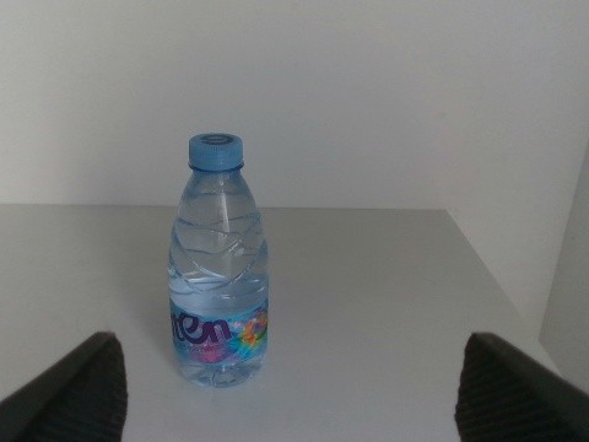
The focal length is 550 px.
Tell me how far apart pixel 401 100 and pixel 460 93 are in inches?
2.48

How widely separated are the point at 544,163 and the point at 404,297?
282 mm

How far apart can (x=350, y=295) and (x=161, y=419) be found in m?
0.205

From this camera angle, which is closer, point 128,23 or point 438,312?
point 438,312

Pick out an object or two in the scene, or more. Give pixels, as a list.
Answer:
- water bottle (217, 283)

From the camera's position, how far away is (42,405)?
8.2 centimetres

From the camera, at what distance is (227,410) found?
1.176 feet

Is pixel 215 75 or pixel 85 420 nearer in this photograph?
pixel 85 420

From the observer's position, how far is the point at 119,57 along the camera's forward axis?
0.579 meters

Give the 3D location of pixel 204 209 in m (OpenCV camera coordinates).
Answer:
(-0.054, -0.007, 0.329)

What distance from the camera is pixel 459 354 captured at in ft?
1.393

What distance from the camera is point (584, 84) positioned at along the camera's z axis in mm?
614

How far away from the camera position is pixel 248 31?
0.573 meters

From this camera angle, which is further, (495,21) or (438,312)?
(495,21)

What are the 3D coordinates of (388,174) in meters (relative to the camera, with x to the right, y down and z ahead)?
(0.109, -0.054, 0.652)

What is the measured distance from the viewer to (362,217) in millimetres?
645

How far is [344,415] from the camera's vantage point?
0.359m

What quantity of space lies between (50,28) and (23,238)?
21.8 centimetres
